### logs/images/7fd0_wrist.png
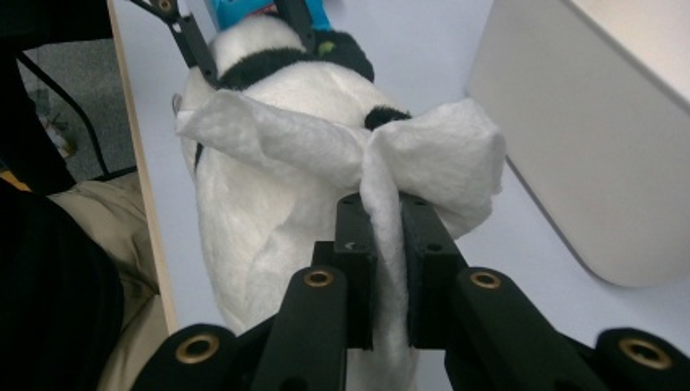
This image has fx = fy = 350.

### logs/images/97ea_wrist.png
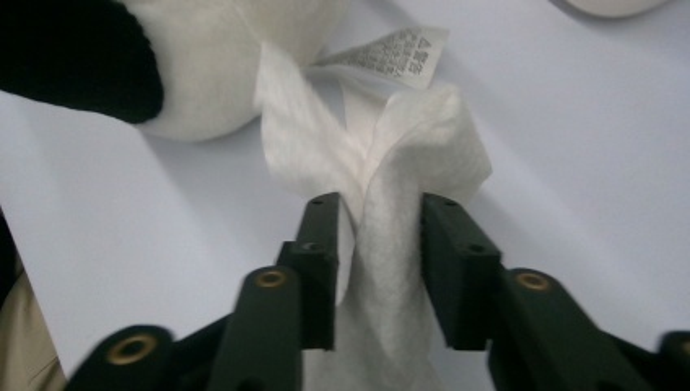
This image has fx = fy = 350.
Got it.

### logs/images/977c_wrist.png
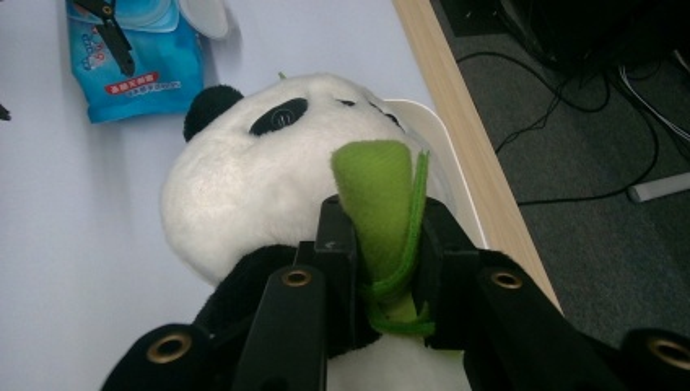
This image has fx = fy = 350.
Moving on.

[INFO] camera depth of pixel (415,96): 470 mm.
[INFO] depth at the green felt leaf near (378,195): 86 mm.
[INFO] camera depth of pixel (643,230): 1356 mm.
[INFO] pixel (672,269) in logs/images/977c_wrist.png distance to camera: 1328 mm.
